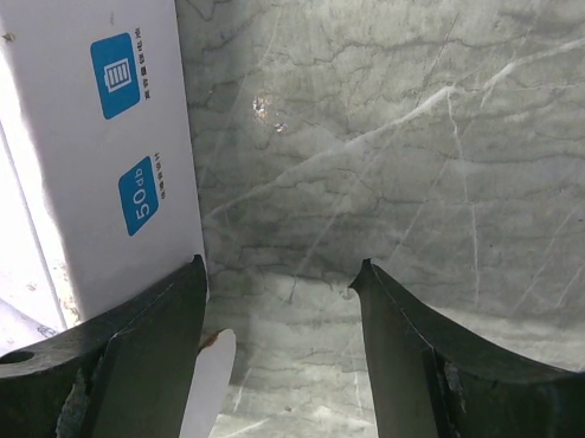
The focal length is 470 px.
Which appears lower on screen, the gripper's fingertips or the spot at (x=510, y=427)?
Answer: the spot at (x=510, y=427)
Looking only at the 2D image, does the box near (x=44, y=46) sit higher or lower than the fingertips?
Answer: higher
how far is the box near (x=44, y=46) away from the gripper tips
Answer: 3.6 in
